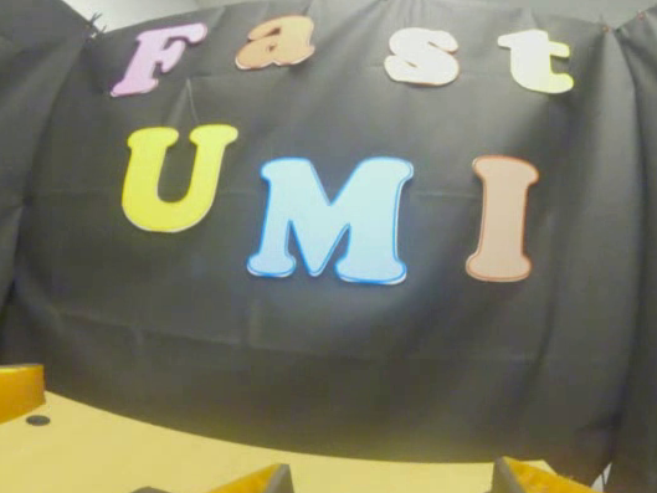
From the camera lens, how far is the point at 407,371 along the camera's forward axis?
0.80 metres

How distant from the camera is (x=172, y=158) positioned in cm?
102.9

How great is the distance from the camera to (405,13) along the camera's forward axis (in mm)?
975

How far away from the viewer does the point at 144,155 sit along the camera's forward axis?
1.05 meters

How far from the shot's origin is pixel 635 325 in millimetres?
684

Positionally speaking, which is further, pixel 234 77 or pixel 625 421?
pixel 234 77

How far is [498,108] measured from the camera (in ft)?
2.77

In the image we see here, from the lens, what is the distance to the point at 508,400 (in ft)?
2.44

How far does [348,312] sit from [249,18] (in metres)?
1.07

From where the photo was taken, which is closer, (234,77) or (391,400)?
(391,400)

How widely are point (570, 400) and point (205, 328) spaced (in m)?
0.85

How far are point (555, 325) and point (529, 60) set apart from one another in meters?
0.75

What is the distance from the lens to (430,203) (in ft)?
2.75

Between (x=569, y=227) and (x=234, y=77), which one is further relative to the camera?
(x=234, y=77)

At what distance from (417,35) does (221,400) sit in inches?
44.95

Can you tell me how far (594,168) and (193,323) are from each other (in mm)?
1003

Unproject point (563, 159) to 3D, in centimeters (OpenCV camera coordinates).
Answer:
(52.5, -25.2, 81.8)

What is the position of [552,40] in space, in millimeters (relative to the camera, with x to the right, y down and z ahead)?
(557, -667, 855)

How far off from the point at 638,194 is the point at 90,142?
1.51 m

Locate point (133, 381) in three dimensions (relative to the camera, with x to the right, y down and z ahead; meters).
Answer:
(-0.518, 0.367, 0.920)

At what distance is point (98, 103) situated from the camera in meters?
1.15
